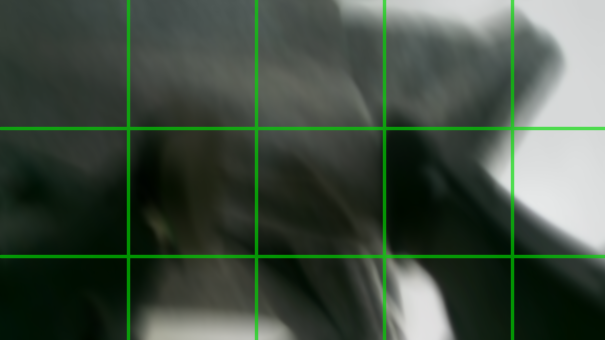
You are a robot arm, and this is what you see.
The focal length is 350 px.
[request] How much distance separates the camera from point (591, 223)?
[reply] 184 mm
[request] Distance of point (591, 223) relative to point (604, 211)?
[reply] 9 mm
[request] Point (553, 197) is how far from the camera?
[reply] 184 mm
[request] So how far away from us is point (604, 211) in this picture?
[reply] 184 mm
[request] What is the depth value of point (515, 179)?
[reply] 186 mm
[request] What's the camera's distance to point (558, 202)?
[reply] 184 mm
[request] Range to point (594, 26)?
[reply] 184 mm
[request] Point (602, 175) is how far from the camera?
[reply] 182 mm
